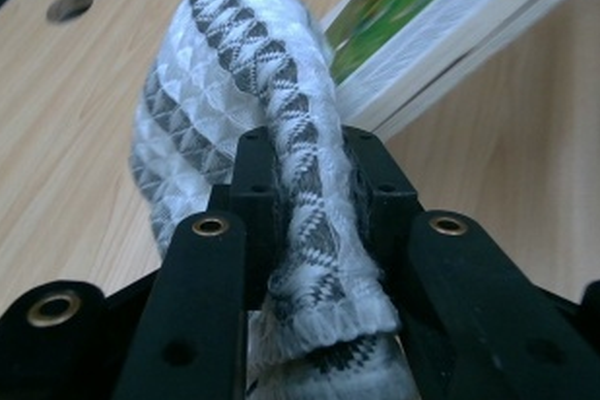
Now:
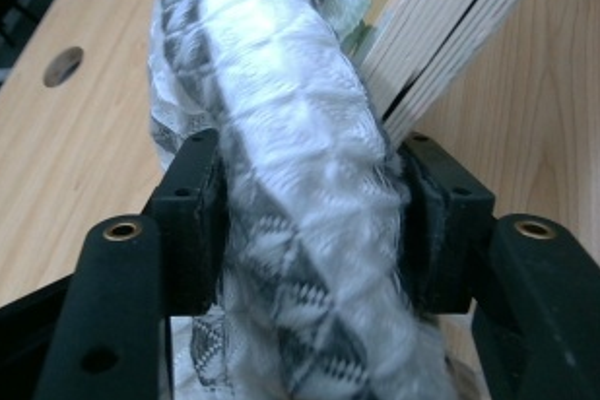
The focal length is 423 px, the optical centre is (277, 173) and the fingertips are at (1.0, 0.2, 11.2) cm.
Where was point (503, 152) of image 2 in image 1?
[470, 141]
